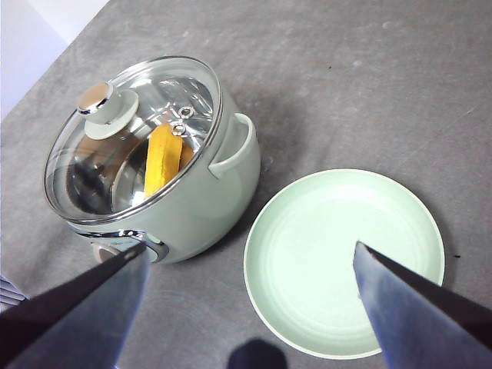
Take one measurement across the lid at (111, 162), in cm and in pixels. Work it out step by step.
True size: about 23.5 cm
Endpoints: (68, 219), (192, 58)
Apparent size = sqrt((192 - 68)^2 + (219 - 58)^2) = 203 px
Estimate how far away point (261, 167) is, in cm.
48.3
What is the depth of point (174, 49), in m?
0.741
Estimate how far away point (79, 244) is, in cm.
53.1
